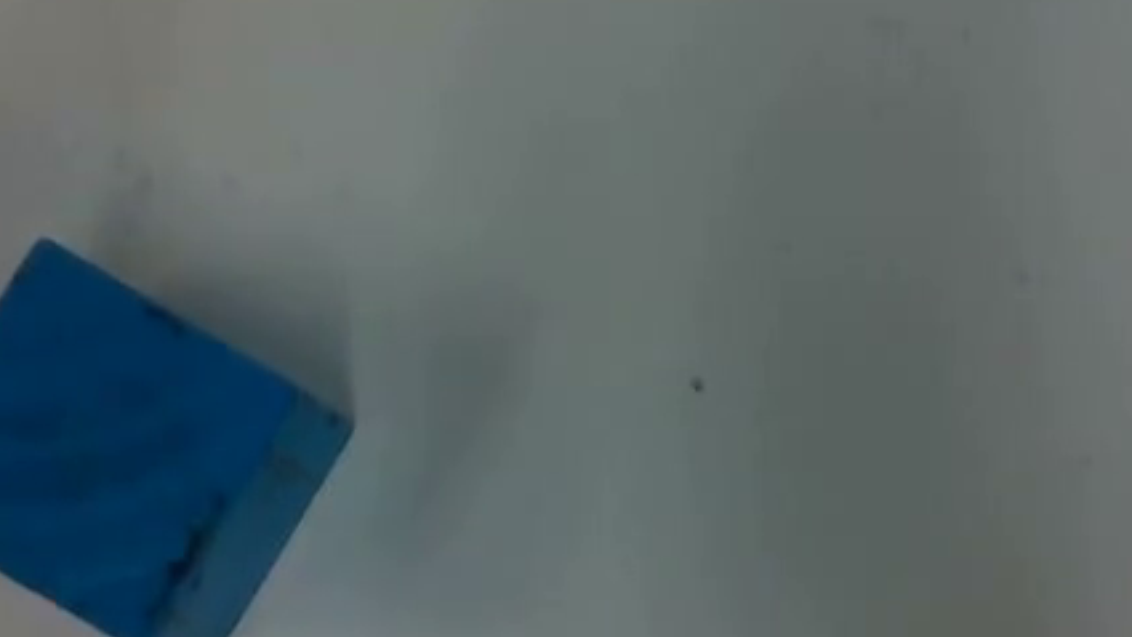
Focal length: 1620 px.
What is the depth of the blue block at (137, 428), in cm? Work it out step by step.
Actual span: about 4.8 cm
Endpoints: (40, 592), (196, 331)
Span in the image = sqrt((196 - 40)^2 + (592 - 331)^2) = 304 px
Distance = focal length * actual span / span in the image = 1620 * 4.8 / 304 = 25.6 cm
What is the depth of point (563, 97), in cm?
31.4
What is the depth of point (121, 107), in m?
0.315
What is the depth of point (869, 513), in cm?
30.4
